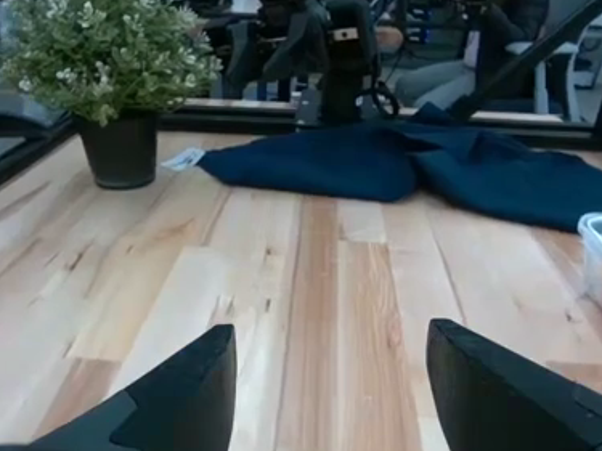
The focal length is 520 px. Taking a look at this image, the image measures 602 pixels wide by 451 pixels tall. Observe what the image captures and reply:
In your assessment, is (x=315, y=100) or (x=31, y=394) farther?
(x=315, y=100)

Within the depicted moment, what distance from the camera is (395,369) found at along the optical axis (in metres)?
0.320

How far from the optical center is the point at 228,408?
9.2 cm

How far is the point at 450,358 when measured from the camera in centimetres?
9.3

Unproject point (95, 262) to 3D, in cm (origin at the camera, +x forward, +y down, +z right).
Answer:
(41.6, 3.0, -16.7)

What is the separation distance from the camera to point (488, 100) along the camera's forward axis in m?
0.736

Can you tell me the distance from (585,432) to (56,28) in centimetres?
44.8

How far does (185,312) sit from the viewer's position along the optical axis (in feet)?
1.185

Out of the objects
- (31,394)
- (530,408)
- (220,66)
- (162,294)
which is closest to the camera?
(530,408)

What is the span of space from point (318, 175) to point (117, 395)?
50.9cm

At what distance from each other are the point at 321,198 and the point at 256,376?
0.897ft

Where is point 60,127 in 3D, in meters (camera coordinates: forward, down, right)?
(0.665, -0.126, -0.311)

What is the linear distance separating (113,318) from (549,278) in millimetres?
341

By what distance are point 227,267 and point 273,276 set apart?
4.1 centimetres

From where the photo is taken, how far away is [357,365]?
0.322 metres

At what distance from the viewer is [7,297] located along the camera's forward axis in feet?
1.199

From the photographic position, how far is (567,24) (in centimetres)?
68.5

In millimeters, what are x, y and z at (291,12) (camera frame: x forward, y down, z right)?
(543, -218, -10)

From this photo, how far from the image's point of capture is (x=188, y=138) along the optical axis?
0.710m

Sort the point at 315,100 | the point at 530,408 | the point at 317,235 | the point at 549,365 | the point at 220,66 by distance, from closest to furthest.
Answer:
the point at 530,408
the point at 549,365
the point at 317,235
the point at 220,66
the point at 315,100

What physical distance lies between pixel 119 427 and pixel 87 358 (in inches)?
11.08

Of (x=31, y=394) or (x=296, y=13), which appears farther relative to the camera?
(x=296, y=13)

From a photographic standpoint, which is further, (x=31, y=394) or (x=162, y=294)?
(x=162, y=294)
